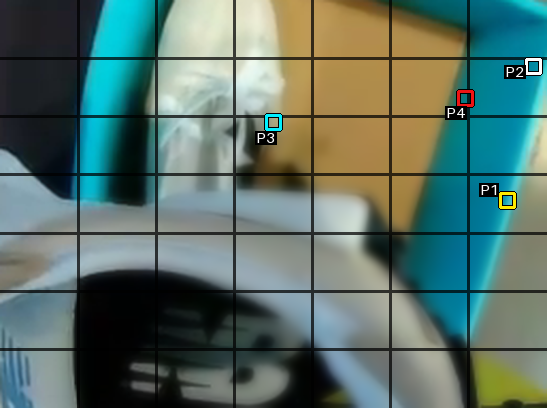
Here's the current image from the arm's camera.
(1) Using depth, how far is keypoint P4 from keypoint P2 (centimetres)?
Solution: 9.7 cm.
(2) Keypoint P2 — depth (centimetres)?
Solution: 27.5 cm.
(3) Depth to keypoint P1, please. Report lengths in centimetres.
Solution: 28.9 cm.
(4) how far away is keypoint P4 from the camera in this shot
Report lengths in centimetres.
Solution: 37.1 cm.
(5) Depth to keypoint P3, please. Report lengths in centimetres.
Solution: 36.4 cm.
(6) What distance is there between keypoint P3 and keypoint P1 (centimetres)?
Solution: 19.4 cm.
